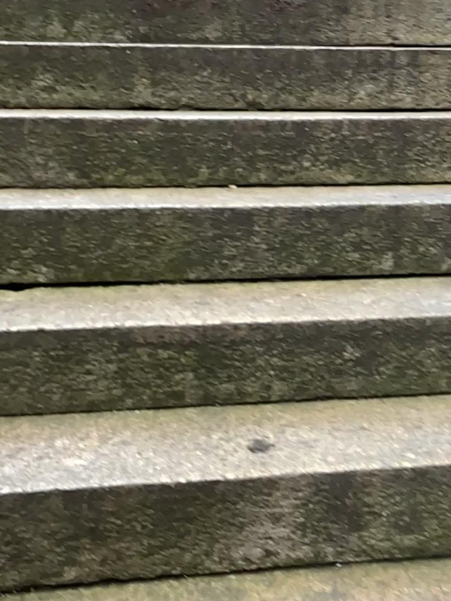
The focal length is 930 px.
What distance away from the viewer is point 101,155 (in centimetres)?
220

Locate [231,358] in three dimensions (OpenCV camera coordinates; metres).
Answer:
(0.01, 0.11, 1.71)

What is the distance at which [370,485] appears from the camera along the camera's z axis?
1.45 m

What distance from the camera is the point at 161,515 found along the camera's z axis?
4.67 feet

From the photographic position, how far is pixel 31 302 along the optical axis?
1.82 metres

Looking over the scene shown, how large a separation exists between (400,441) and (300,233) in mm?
599

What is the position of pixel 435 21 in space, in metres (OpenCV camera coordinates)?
(0.65, -0.87, 2.86)

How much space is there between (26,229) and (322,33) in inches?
49.2

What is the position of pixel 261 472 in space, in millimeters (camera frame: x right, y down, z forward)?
(57, 270, 1456)

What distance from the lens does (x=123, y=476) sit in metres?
1.45

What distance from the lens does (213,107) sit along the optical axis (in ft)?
7.71

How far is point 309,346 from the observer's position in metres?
1.72

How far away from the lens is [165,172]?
216 cm

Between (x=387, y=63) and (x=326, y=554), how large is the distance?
160 centimetres

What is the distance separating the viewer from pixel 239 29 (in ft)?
9.05

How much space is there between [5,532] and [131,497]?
0.63ft
